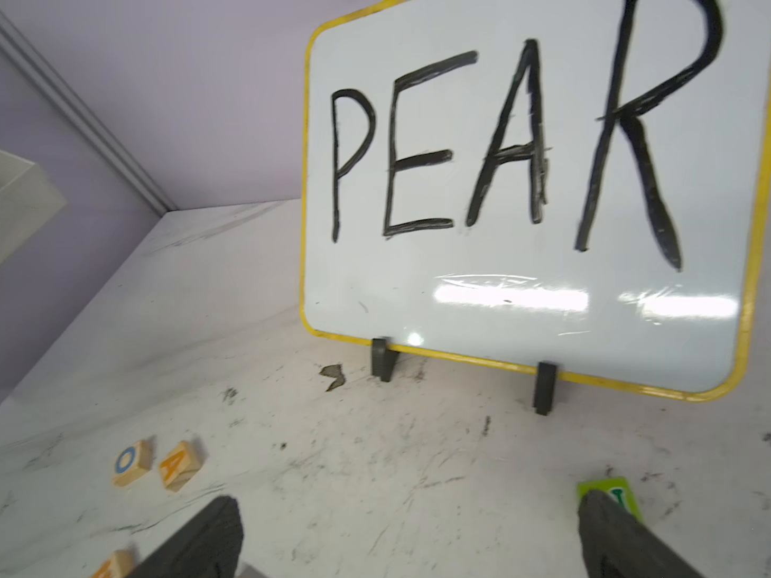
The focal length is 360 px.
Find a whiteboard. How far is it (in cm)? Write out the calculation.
Position in the image: (458, 258)
Endpoints: (303, 188), (766, 200)
Apparent size = √((766 - 303)² + (200 - 188)²) = 463 px
True size ≈ 34.8 cm
Depth = focal length × true size / apparent size = 360 × 34.8 / 463 = 27.1 cm
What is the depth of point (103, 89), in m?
0.57
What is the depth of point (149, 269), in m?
0.60
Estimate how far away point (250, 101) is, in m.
0.50
